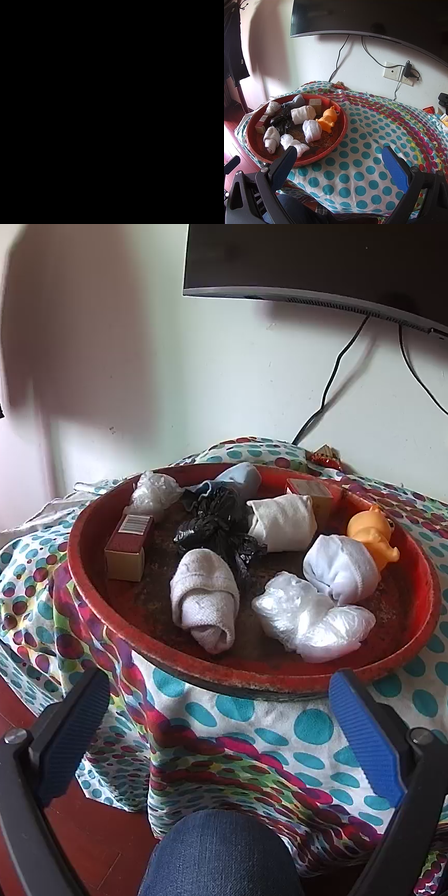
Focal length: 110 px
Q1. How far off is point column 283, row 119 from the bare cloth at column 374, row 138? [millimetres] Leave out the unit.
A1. 296

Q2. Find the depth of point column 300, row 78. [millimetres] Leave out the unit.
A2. 690

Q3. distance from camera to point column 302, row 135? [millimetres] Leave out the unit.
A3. 297

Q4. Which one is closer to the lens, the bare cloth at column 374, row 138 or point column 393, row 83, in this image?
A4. bare cloth at column 374, row 138

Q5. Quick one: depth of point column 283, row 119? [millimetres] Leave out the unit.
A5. 318

